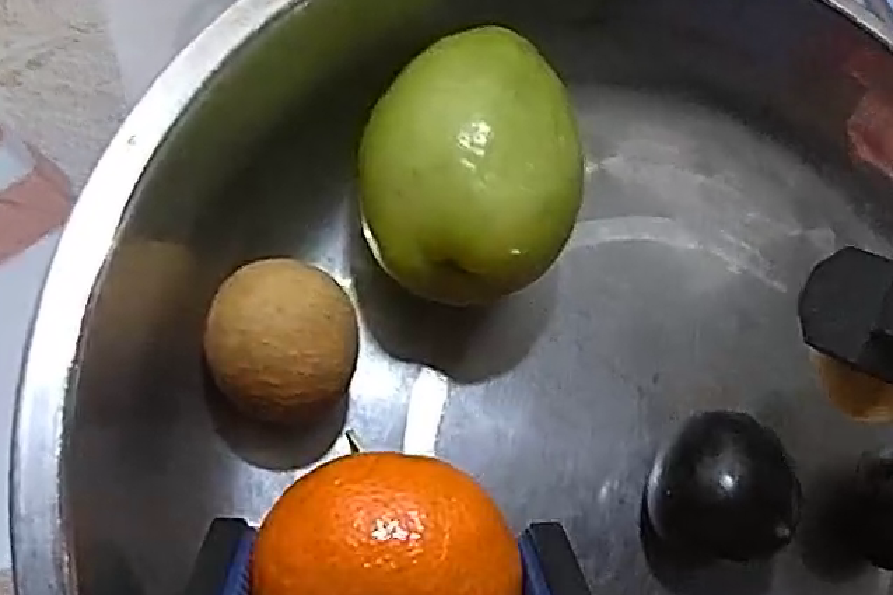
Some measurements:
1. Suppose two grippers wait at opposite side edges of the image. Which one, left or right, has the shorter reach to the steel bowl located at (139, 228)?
Left
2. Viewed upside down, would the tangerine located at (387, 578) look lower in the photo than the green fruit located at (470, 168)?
No
